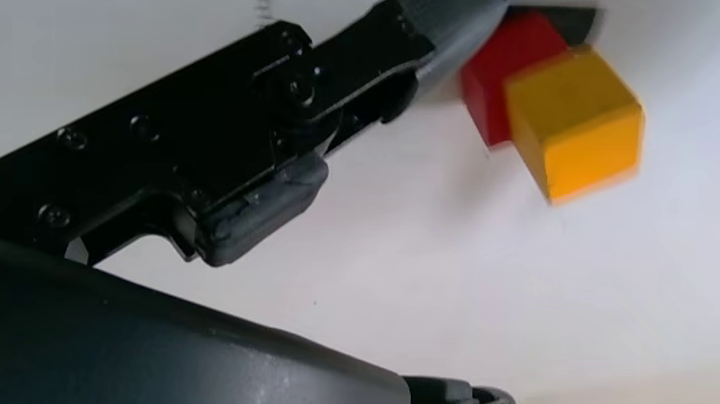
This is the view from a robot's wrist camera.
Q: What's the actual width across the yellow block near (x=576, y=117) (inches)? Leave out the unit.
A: 2.3
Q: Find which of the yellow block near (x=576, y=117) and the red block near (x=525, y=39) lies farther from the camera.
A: red block
